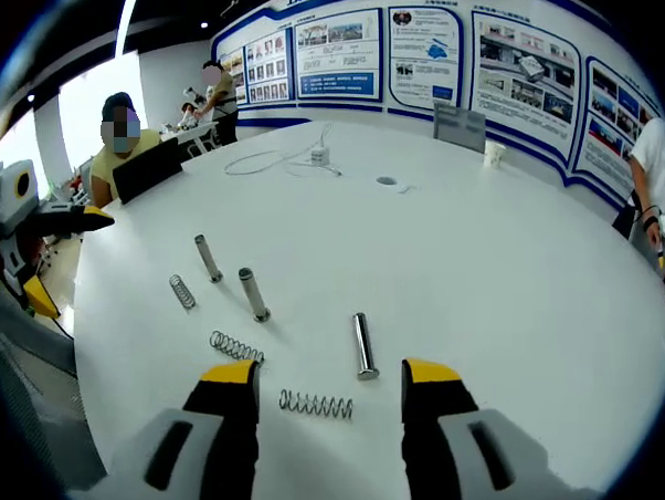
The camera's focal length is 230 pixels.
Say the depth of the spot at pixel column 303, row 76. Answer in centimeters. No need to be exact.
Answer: around 224 cm
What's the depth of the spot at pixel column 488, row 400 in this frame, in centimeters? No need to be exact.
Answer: around 13 cm
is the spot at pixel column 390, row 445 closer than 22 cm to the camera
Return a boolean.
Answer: true
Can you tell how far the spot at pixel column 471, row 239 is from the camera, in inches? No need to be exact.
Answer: around 12 in
